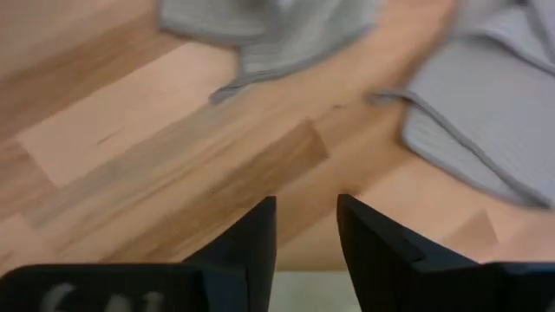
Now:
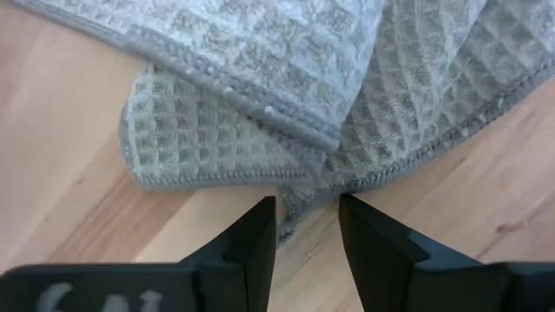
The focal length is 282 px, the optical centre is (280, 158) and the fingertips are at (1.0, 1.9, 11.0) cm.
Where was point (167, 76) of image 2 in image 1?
out of view
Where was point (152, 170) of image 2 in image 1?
[175, 16]
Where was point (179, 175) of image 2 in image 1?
[189, 26]
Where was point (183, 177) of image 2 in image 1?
[191, 27]
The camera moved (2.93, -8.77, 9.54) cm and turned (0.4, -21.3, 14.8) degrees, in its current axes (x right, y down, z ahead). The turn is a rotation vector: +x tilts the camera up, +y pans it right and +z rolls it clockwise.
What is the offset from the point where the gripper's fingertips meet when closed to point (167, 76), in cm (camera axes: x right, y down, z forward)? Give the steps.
Same point in image 1: out of view, so can't triangulate
Depth by eye: about 9.7 cm
Right of the camera = (x - centre x) * depth / focal length = (167 - 280) * 9.7 / 282 = -3.9 cm
Down from the camera = (y - centre y) * depth / focal length = (76 - 158) * 9.7 / 282 = -2.8 cm
From the fingertips = (right, down, depth) - fingertips = (-3.9, -2.8, 9.7) - (1.0, 1.9, 11.0) = (-4.9, -4.7, -1.3) cm
Between the fingers? no
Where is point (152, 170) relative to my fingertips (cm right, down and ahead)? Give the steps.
Same point in image 1: (175, 16)
Lens distortion: small
With the camera's turn undone = (175, 16) rotated by (-0.4, 21.3, -14.8) degrees = (254, 46)
Disparity in y = 46 - 170 = -124 px
Pixels from centre = 46 - 158 = -112 px
Depth = (focal length * move down - pixels from centre * move ahead) / disparity = (282 * (-8.77) - (-112) * 9.54) / (-124) = (-2473.14 - (-1068.48)) / (-124) = -1404.66 / (-124) = 11.3 cm
Right of the camera = (x - centre x) * depth / focal length = (152 - 280) * 11.3 / 282 = -5.1 cm
Down from the camera = (y - centre y) * depth / focal length = (170 - 158) * 11.3 / 282 = 0.5 cm
From the fingertips = (right, down, depth) - fingertips = (-5.1, 0.5, 11.3) - (1.0, 1.9, 11.0) = (-6.1, -1.4, 0.3) cm
Between the fingers? no
